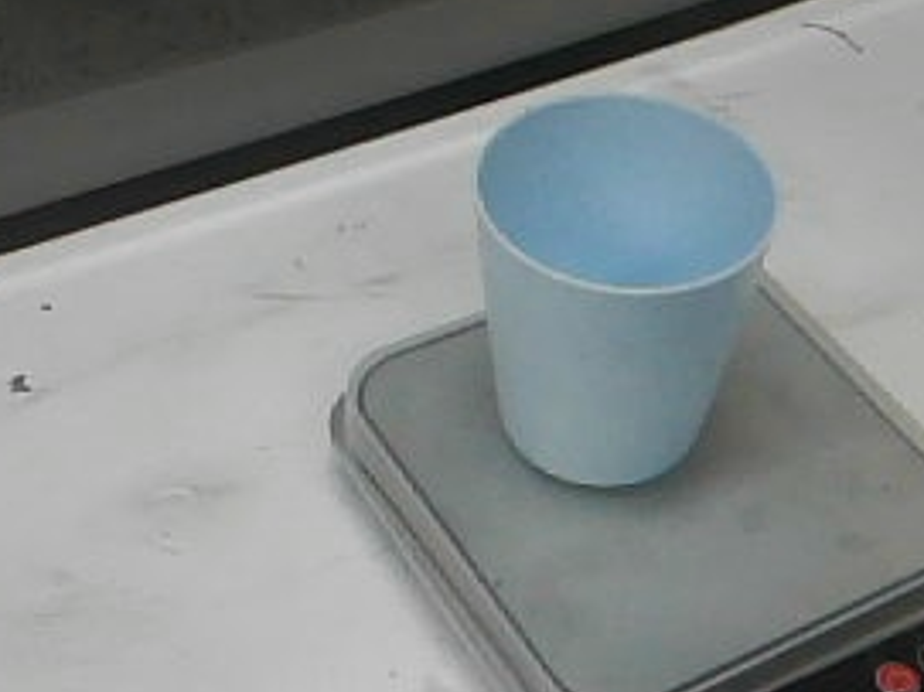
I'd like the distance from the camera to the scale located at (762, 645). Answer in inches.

16.8 inches.

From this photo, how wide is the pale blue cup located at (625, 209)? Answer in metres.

0.064 metres.

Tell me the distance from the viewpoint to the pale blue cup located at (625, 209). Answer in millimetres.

441 millimetres.

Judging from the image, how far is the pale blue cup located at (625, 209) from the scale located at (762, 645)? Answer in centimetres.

12.0 centimetres.

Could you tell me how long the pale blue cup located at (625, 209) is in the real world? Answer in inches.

3.9 inches.

